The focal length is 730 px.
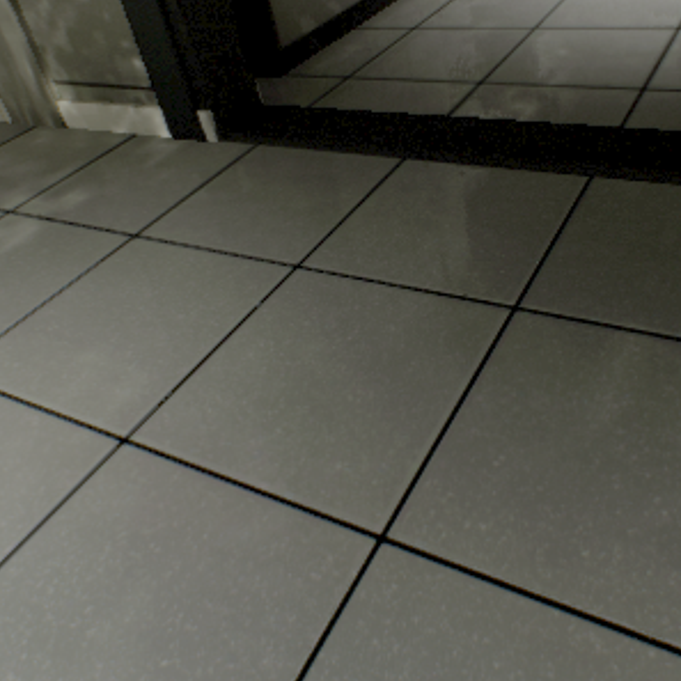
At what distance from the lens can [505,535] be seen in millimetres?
1005

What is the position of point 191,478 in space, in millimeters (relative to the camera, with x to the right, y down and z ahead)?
(-221, 197, 1216)

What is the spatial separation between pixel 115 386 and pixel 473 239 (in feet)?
2.47

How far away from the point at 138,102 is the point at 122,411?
1.32 metres

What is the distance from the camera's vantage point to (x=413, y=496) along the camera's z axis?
1.09 metres

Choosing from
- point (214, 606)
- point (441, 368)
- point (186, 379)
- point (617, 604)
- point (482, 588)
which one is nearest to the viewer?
point (617, 604)

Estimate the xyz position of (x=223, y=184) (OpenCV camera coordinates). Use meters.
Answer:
(-0.31, -0.43, 1.98)

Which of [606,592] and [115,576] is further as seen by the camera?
[115,576]

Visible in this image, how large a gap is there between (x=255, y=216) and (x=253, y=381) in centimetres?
59

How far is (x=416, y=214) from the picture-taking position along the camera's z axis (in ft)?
5.42

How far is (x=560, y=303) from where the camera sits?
1313 mm

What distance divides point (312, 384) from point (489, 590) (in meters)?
0.48

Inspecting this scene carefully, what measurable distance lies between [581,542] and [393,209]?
93cm

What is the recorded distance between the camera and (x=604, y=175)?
1598 millimetres

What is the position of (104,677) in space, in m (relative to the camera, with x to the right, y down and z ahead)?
(-0.28, 0.39, 1.01)

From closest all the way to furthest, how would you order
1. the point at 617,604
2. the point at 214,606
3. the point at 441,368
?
the point at 617,604 → the point at 214,606 → the point at 441,368

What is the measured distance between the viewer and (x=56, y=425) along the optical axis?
1.39 metres

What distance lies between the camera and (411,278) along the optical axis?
1472 millimetres

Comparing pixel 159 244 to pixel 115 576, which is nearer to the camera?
pixel 115 576

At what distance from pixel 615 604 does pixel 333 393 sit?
1.81 ft

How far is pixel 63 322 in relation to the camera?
5.36 ft

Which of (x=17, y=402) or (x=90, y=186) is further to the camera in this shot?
(x=90, y=186)

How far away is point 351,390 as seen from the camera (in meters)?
1.27
